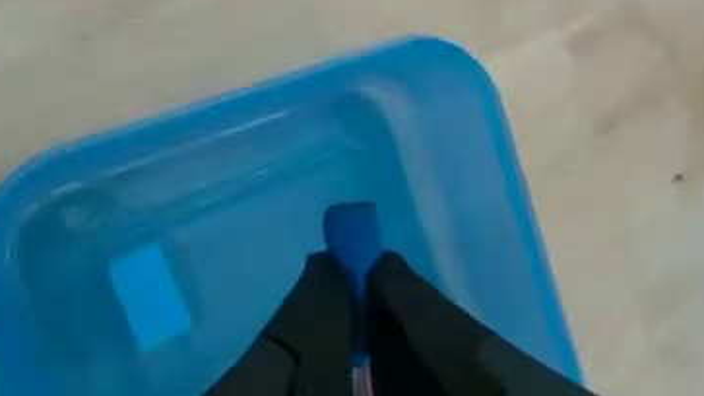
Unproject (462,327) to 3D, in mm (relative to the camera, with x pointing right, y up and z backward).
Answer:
(13, -16, -79)

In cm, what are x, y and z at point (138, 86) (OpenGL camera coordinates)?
(-5.9, 3.1, -16.8)

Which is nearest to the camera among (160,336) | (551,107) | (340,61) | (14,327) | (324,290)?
(324,290)

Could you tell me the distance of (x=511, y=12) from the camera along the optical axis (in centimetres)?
25.0

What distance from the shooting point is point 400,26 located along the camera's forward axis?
219mm

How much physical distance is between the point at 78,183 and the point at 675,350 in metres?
0.268

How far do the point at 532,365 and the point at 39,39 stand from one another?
0.144 meters

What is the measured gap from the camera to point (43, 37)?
15.5 centimetres

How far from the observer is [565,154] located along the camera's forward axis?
26.4 cm

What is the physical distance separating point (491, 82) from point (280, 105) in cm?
8.7

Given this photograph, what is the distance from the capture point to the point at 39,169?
152mm

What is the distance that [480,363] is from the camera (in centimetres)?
6.9

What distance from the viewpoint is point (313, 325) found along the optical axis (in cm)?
7.8

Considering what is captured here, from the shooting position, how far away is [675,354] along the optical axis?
11.80 inches

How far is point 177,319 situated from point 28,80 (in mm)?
76

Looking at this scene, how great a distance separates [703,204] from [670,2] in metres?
0.097

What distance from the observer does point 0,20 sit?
0.149m

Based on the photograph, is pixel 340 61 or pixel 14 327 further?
pixel 340 61

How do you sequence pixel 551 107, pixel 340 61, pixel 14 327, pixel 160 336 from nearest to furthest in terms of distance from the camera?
1. pixel 14 327
2. pixel 160 336
3. pixel 340 61
4. pixel 551 107

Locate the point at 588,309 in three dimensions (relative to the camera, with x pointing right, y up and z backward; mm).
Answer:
(95, -45, -268)

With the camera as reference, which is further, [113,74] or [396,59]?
[396,59]

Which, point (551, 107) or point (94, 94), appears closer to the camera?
point (94, 94)

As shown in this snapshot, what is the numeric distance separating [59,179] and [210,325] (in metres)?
0.059
